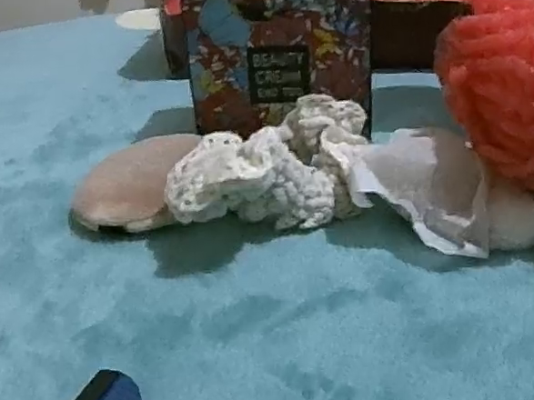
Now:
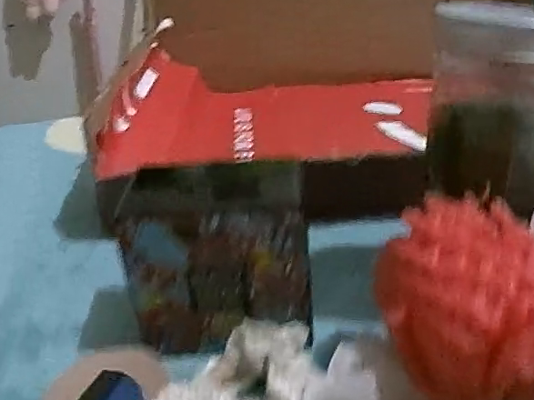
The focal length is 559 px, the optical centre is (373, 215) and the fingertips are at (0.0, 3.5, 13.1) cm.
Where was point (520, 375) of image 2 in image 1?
out of view
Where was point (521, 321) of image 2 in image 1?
out of view
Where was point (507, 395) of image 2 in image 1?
out of view
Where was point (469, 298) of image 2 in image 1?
[531, 34]
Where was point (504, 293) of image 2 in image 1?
out of view
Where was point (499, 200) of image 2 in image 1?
out of view
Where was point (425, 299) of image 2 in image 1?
[487, 51]
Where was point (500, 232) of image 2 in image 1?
out of view
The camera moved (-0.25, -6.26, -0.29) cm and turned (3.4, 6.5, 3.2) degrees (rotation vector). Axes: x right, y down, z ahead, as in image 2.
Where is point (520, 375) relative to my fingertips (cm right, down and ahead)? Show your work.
Same point in image 1: out of view, so can't triangulate
Estimated depth ≈ 13.9 cm
Right of the camera ≈ 3.9 cm
Down from the camera ≈ 4.2 cm
From the fingertips = (right, down, depth) - fingertips = (3.9, 4.2, 13.9) - (0.0, 3.5, 13.1) = (3.9, 0.7, 0.8) cm
Would the fingertips close on that exact spot? maybe
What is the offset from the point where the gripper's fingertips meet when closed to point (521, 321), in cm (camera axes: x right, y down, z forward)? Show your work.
Same point in image 1: out of view, so can't triangulate
Estimated depth ≈ 13.9 cm
Right of the camera = (x - centre x) · depth / focal length = (521 - 373) · 13.9 / 559 = 3.7 cm
Down from the camera = (y - centre y) · depth / focal length = (321 - 215) · 13.9 / 559 = 2.6 cm
From the fingertips = (right, down, depth) - fingertips = (3.7, 2.6, 13.9) - (0.0, 3.5, 13.1) = (3.7, -0.9, 0.8) cm
Would the fingertips close on that exact spot? maybe
